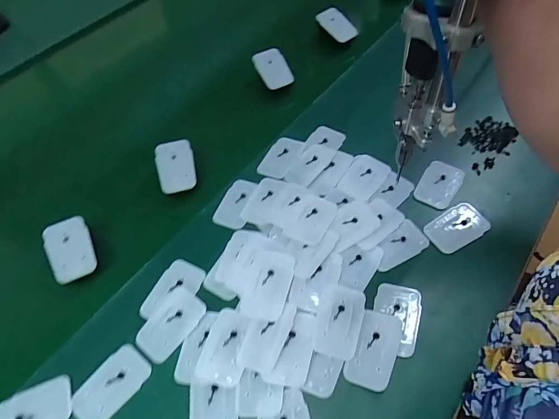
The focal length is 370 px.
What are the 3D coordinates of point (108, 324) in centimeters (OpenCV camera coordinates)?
(-17.9, 12.1, 41.1)

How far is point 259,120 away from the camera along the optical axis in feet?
2.579

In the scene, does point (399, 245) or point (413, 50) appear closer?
point (413, 50)

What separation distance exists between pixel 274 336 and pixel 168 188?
23.9 cm

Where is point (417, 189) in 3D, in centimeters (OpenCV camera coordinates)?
(17.2, -2.4, 45.5)

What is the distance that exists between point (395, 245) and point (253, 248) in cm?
15.9

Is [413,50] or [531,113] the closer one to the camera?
[413,50]

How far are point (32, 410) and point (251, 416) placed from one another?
0.207 metres

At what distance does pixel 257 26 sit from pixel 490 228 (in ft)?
1.935

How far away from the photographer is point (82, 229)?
1.482 ft

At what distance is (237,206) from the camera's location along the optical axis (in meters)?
0.472

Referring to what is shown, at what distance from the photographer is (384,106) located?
61.3 cm

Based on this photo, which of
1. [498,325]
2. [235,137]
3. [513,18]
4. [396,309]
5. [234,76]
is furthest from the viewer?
[235,137]

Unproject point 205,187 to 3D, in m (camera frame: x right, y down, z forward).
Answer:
(-0.099, -0.029, 0.514)

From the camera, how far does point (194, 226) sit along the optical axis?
0.465 metres

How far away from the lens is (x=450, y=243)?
0.406 meters

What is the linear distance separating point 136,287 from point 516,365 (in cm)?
36.8

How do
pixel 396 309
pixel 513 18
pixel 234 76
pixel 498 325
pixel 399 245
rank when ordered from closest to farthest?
pixel 513 18, pixel 498 325, pixel 396 309, pixel 399 245, pixel 234 76

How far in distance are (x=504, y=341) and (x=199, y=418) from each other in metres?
0.271

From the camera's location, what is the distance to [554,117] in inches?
11.72

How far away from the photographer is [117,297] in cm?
42.5

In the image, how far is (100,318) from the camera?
41.7 centimetres

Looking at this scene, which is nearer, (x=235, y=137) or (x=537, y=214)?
(x=537, y=214)
